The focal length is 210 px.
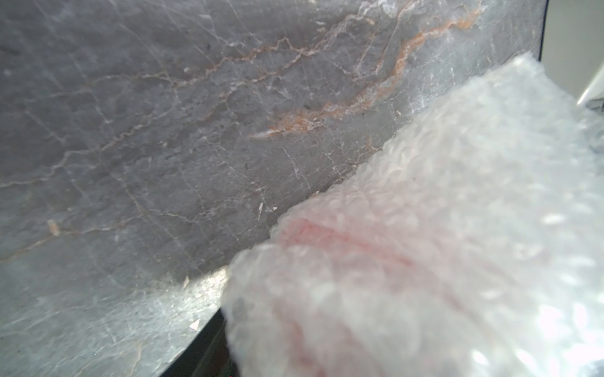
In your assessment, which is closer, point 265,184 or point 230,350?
point 230,350

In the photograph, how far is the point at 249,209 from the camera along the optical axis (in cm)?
10.9

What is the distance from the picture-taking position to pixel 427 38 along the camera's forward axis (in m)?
0.13

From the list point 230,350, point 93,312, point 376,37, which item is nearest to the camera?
point 230,350

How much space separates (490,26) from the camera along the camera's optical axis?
152 millimetres

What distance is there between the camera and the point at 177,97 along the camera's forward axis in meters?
0.09

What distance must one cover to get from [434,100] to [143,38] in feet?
0.54

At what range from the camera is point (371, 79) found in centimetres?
12.2

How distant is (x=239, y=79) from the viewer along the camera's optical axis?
0.317 ft

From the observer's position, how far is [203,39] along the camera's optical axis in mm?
89

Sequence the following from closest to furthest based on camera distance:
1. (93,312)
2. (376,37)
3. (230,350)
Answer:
1. (230,350)
2. (93,312)
3. (376,37)

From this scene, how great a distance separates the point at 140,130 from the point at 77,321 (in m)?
0.08

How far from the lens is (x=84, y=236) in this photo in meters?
0.09

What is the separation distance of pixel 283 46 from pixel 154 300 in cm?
12.9

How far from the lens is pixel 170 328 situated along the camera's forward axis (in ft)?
0.35

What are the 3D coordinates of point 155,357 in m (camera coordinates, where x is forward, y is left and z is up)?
(0.105, 0.074, -0.081)

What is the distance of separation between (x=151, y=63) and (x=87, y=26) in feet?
0.07

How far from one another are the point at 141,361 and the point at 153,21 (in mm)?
143

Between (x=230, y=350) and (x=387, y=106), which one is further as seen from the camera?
(x=387, y=106)

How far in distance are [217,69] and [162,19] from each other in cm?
2.4

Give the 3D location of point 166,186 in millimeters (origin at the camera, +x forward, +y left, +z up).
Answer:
(94, 61, -1)

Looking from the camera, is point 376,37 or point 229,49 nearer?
point 229,49

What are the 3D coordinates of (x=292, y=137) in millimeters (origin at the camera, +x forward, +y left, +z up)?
(111, 6, 23)
